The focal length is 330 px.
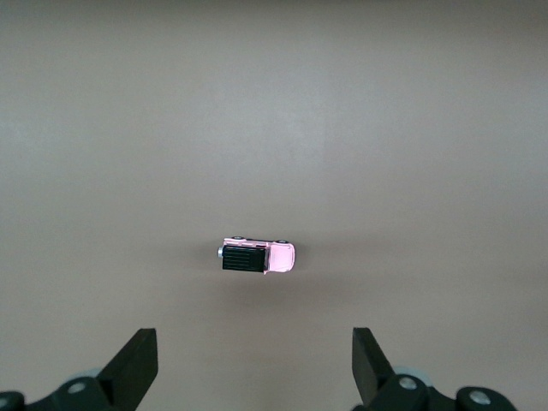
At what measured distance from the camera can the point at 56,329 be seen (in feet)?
2.067

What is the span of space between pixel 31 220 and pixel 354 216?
59.4cm

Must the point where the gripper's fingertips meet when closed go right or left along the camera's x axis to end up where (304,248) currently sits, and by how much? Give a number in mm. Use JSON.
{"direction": "right", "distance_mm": 61}

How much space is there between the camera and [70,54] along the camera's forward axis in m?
0.577

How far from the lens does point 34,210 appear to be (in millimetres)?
608

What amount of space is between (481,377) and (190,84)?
75.6 cm

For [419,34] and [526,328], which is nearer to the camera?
[419,34]

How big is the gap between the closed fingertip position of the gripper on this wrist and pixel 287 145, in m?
0.455

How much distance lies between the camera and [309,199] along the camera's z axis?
1.947ft

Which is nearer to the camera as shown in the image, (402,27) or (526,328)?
(402,27)

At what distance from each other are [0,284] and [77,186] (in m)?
0.245

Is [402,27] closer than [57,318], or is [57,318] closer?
[402,27]

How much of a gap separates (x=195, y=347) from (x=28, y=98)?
0.544 metres

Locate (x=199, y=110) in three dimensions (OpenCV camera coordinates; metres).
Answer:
(-0.136, -0.173, 0.582)

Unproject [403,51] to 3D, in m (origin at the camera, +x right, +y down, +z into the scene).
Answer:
(0.217, -0.269, 0.562)

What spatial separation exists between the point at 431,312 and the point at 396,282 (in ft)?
0.290

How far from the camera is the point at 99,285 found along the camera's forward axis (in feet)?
2.034

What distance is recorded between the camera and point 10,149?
59.7cm

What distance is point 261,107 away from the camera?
0.578 meters

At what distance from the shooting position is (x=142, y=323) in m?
0.625

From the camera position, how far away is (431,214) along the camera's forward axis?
589 millimetres

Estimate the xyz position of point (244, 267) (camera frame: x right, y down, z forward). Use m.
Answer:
(-0.054, 0.099, 0.561)

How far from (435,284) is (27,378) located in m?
0.797

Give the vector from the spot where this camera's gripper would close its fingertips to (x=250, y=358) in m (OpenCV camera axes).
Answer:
(-0.039, 0.220, 0.462)

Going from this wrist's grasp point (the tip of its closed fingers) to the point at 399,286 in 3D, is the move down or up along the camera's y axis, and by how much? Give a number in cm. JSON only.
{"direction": "down", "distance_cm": 7.9}
